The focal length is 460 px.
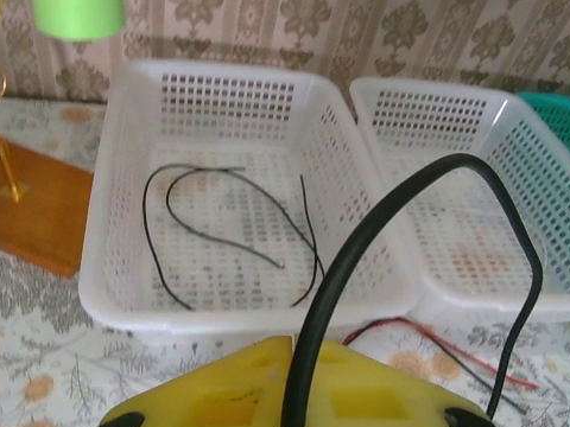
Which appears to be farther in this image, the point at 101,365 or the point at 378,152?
the point at 378,152

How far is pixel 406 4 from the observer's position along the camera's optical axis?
1.958 ft

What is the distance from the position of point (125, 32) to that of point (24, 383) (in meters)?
0.417

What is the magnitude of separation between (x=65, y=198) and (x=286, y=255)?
24.0 cm

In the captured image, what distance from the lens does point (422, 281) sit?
0.389 m

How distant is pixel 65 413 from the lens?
0.363 metres

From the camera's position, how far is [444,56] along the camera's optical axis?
664 mm

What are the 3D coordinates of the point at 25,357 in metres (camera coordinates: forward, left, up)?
(0.385, 0.214, -0.119)

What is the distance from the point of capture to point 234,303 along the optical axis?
0.452 m

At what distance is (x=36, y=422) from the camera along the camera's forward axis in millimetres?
355

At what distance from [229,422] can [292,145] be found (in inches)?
21.92

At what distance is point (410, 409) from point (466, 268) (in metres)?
0.515

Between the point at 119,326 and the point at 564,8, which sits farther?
the point at 564,8

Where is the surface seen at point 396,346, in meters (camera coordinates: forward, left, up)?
(0.461, -0.109, -0.131)

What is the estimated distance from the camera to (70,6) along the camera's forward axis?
1.296 ft

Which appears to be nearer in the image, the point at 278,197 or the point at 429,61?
the point at 278,197

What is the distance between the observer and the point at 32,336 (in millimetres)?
397
